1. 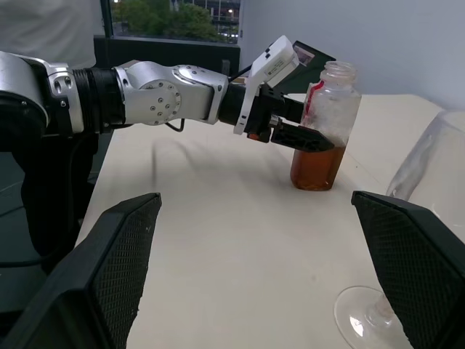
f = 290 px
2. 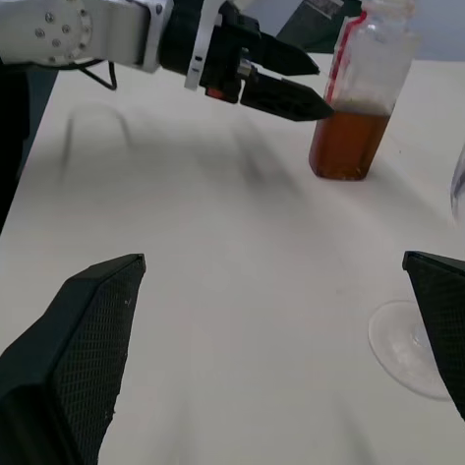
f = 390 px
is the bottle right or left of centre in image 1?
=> right
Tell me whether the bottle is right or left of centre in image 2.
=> right
